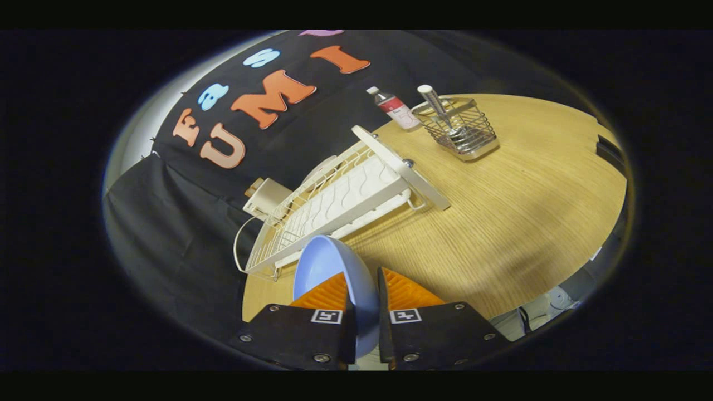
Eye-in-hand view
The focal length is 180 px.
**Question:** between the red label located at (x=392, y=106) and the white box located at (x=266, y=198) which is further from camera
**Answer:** white box

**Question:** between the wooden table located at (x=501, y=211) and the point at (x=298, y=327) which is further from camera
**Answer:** wooden table located at (x=501, y=211)

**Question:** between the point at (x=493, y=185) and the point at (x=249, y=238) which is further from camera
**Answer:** point at (x=249, y=238)

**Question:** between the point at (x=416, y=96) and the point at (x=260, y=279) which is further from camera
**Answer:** point at (x=416, y=96)

